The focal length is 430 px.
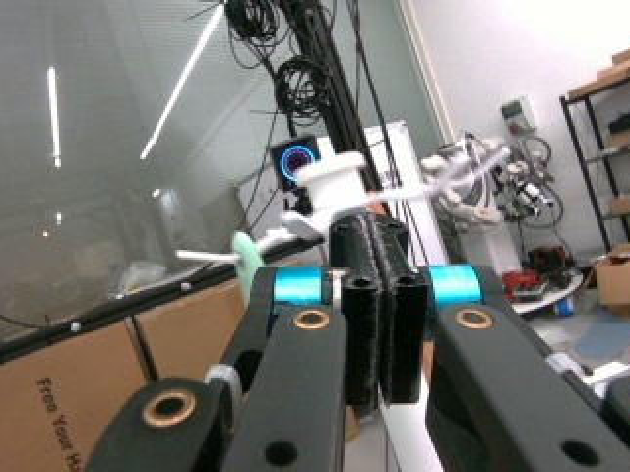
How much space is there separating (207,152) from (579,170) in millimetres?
2535

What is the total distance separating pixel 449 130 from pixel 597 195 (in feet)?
4.102

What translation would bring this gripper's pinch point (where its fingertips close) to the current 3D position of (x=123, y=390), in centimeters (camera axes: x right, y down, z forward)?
(-71.3, 56.0, 145.8)

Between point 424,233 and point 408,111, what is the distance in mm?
1483

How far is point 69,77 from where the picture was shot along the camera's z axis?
250.5 cm

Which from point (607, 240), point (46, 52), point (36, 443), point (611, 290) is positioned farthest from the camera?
point (607, 240)

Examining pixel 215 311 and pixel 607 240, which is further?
pixel 607 240

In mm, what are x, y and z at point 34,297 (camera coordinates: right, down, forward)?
(-1489, 329, 2279)

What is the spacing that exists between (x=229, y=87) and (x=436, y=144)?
1.754m

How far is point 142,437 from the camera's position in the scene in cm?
4.9

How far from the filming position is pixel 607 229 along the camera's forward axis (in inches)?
110.89

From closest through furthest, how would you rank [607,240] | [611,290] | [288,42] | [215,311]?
1. [288,42]
2. [215,311]
3. [611,290]
4. [607,240]

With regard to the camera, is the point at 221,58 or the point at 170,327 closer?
the point at 170,327

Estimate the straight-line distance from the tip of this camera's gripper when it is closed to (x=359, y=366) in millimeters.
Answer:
31

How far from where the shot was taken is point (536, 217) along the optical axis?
3.187 m

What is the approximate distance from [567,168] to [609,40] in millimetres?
821

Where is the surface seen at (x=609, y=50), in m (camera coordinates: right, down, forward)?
(1.847, -1.168, 2.630)

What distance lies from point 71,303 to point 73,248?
0.306 metres

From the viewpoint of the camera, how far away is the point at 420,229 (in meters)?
2.402

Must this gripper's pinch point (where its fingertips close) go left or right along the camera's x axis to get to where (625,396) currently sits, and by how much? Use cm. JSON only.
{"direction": "right", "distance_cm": 2.8}

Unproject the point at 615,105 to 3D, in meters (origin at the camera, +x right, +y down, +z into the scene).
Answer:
(1.910, -0.834, 2.668)

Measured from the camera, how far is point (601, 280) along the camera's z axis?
2.284 metres

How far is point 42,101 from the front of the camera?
2.424 metres

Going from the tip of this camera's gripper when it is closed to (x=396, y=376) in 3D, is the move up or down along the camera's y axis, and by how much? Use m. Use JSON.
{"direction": "down", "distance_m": 0.023}

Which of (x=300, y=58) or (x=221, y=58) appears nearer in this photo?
(x=300, y=58)

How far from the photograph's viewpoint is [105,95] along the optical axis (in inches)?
101.98

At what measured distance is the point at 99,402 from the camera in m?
1.530
